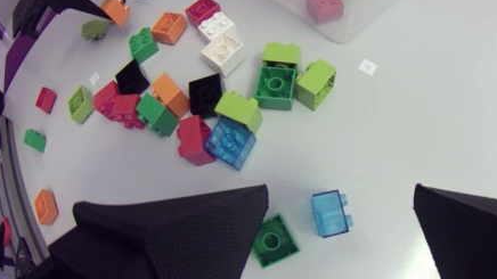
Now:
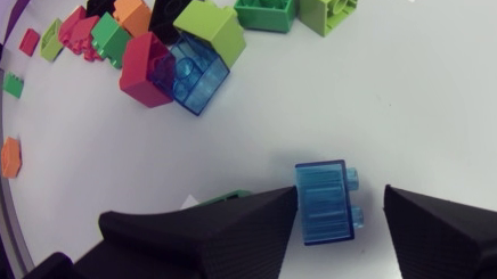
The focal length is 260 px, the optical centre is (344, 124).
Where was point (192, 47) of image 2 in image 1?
[229, 125]
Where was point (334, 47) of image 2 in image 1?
[325, 117]
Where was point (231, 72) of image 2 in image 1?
[257, 139]
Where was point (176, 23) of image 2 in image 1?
[216, 109]
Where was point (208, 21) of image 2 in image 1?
[241, 110]
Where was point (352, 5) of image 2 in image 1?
[331, 85]
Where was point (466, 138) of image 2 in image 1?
[414, 166]
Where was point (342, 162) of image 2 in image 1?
[337, 191]
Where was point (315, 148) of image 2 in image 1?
[318, 184]
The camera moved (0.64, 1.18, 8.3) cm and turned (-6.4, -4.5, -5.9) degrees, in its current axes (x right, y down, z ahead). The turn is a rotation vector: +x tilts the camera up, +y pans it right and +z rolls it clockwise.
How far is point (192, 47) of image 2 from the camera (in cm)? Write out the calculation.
In image 1: (229, 125)
Lens distortion: too large to triangulate
Depth: about 12.0 cm
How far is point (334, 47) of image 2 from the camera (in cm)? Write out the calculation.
In image 1: (325, 117)
Lens distortion: small
Corrected for the turn = (325, 117) rotated by (6.4, 4.5, 5.9) degrees = (348, 87)
Parallax in y = 87 - 47 = 40 px
Pixels from centre = 87 - 124 = -37 px
Depth = (focal length * move down - pixels from centre * move ahead) / parallax = (260 * 1.18 - (-37) * 8.3) / 40 = (306.8 - (-307.1)) / 40 = 613.9 / 40 = 15.3 cm
